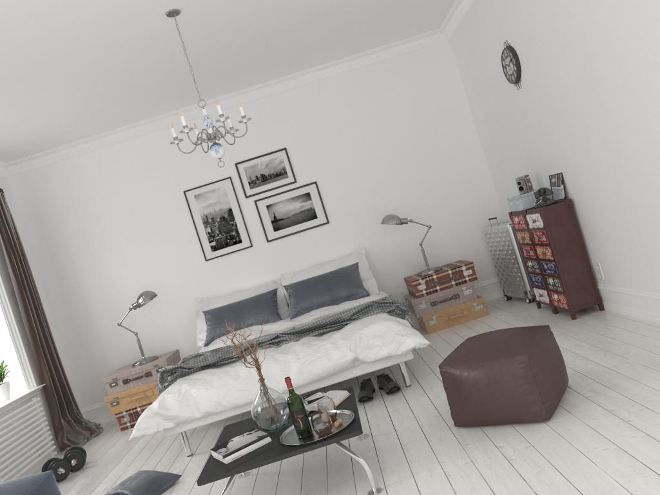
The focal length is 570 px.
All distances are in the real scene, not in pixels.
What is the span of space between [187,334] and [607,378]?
4.44m

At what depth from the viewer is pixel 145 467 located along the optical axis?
13.8 feet

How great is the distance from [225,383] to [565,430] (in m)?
2.29

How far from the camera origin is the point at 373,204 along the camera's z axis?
6351 mm

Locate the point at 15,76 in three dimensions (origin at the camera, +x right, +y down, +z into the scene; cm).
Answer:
(-230, -125, 418)

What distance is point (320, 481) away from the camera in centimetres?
303

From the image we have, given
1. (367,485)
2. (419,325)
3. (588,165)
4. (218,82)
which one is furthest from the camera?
(419,325)

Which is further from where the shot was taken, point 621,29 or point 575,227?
point 575,227

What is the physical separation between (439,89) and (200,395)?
421 centimetres

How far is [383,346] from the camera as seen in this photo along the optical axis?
3975 millimetres

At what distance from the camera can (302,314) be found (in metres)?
5.66

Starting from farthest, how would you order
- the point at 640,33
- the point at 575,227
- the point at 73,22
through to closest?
the point at 575,227, the point at 73,22, the point at 640,33

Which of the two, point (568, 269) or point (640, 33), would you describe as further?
point (568, 269)

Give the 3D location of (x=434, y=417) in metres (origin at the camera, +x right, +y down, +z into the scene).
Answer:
(0.62, 1.02, 3.42)

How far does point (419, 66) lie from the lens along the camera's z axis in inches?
249

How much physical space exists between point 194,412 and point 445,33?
4.75 m

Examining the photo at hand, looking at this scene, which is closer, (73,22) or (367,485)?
(367,485)

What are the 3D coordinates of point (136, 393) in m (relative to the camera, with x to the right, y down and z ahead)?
(-1.91, 1.44, 5.63)

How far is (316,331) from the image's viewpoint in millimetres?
4451

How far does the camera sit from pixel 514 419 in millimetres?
2931

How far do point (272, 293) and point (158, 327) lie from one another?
143 centimetres

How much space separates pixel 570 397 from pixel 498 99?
3.26m

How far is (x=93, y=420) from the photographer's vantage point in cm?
632
